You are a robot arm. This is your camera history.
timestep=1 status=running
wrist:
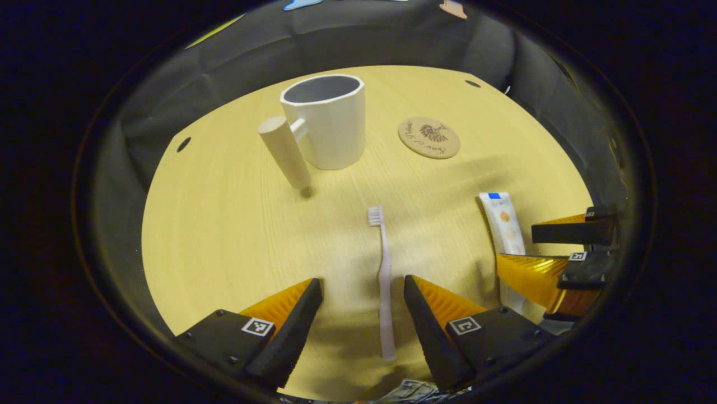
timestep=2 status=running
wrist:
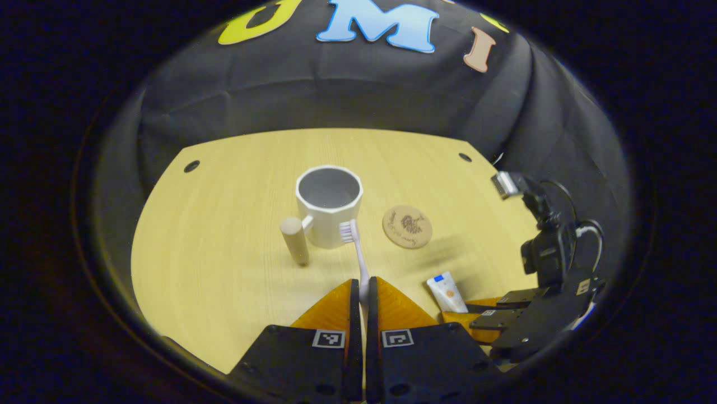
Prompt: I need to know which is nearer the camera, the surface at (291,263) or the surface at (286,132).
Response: the surface at (291,263)

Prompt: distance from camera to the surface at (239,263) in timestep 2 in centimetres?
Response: 22 cm

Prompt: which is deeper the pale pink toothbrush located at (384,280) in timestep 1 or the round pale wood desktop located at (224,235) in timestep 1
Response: the round pale wood desktop

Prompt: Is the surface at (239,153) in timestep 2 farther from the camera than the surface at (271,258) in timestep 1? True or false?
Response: true

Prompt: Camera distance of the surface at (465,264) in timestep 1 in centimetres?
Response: 16 cm

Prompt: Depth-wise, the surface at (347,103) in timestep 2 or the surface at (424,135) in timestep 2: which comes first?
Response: the surface at (347,103) in timestep 2

